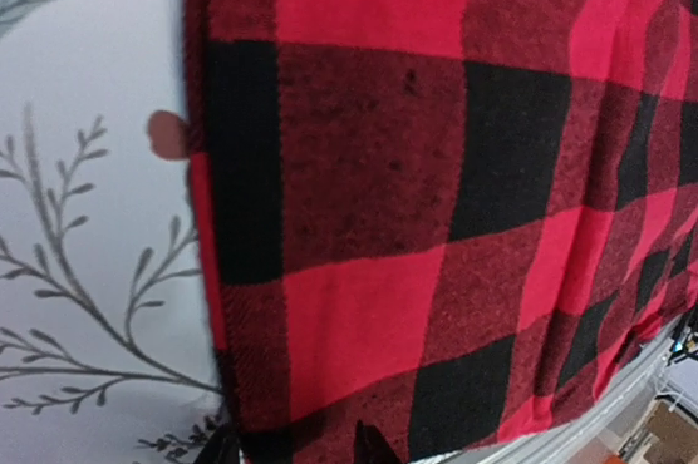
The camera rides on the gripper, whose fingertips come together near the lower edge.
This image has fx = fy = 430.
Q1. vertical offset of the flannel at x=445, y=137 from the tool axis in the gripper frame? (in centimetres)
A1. up 6.9 cm

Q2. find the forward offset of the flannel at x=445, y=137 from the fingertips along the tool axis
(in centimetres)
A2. 1.6 cm

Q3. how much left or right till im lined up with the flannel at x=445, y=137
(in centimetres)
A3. right 2.9 cm

